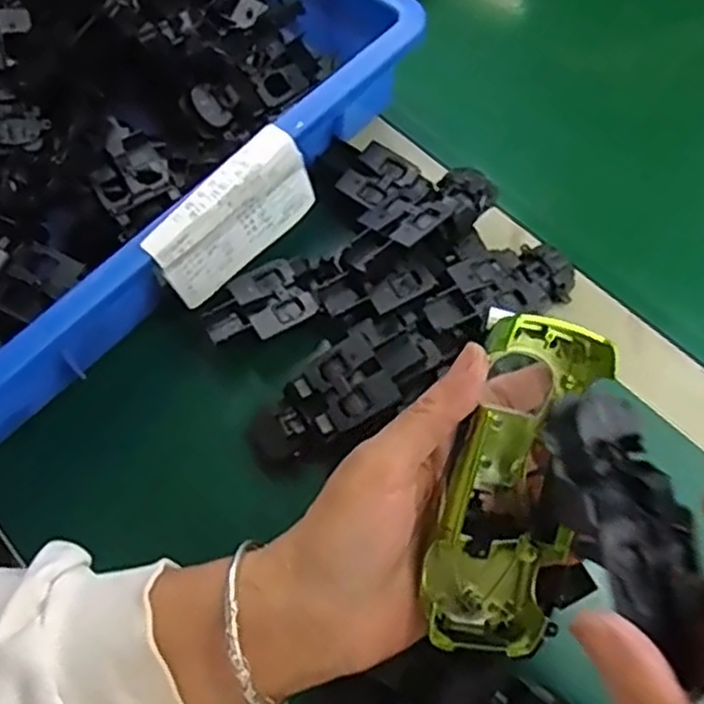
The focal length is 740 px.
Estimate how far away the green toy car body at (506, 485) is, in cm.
30.0
